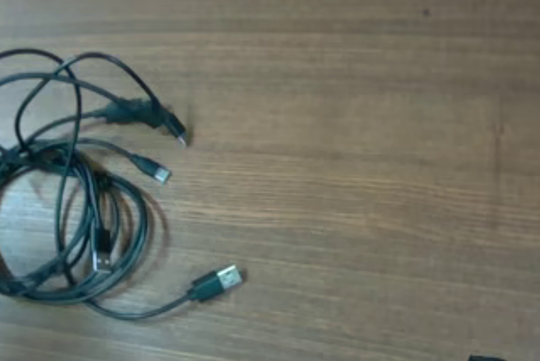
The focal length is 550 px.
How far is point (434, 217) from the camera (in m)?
0.334
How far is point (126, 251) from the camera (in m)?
0.366
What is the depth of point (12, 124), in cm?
42.8
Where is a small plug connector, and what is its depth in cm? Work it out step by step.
Position in the image: (217, 282)
Edge pixels: (190, 295), (238, 271)
Apparent size = sqrt((238 - 190)^2 + (295 - 271)^2) = 54 px
True size: about 3.4 cm
Distance = focal length * true size / apparent size = 550 * 3.4 / 54 = 34.6 cm
